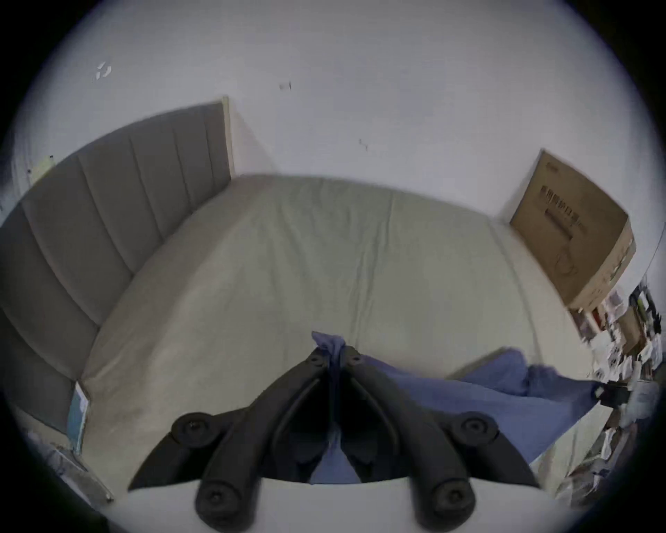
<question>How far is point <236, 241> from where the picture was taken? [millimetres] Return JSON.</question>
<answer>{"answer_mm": 455}</answer>
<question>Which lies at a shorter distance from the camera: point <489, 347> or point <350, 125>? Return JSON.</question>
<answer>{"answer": "point <489, 347>"}</answer>
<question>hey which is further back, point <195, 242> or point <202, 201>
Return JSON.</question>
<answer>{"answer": "point <202, 201>"}</answer>
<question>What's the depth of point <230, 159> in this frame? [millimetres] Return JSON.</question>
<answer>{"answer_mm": 740}</answer>
